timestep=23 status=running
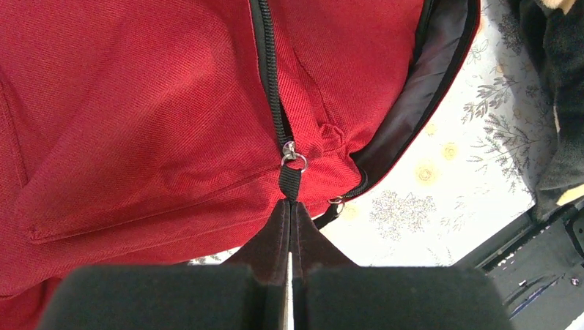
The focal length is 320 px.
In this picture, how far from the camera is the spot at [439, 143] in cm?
36.7

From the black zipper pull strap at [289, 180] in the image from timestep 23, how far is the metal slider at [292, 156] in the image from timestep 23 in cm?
1.5

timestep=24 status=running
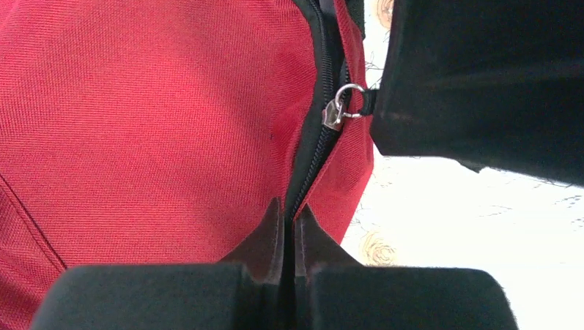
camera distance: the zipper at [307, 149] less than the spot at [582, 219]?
Yes.

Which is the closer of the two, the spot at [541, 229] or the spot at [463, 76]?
spot at [463, 76]

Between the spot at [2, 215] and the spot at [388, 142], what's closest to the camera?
spot at [388, 142]

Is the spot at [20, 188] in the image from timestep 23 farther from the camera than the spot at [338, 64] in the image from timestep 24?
Yes.

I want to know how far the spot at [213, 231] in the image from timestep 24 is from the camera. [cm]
15.9

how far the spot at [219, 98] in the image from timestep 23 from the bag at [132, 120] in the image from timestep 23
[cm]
4.7

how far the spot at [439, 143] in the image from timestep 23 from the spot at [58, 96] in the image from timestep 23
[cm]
36.0

